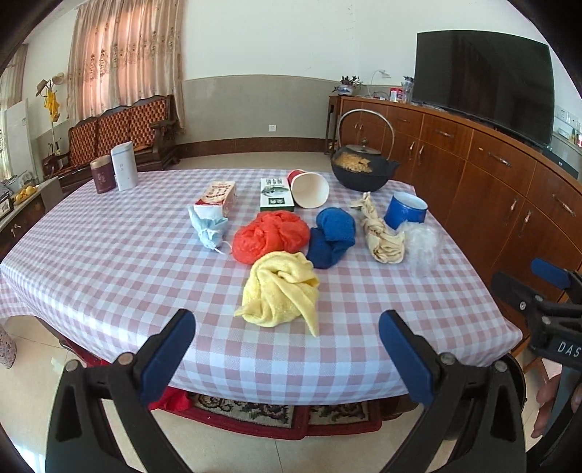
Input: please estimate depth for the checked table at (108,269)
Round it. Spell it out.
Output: twenty-five centimetres
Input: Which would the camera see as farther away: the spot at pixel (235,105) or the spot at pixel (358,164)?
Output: the spot at pixel (235,105)
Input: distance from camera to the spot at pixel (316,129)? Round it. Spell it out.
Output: two hundred forty-six centimetres
